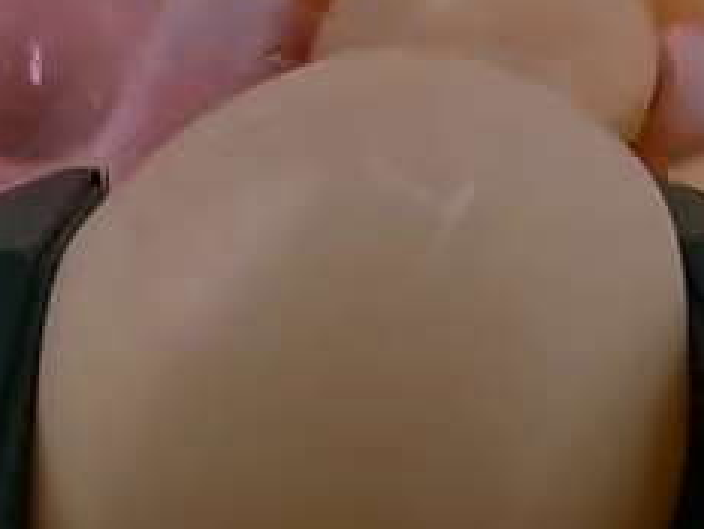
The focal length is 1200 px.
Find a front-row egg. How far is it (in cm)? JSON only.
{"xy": [358, 464], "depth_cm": 6.3}
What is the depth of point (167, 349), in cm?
6.5
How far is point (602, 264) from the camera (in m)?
0.07
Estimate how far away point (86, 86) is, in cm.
17.3
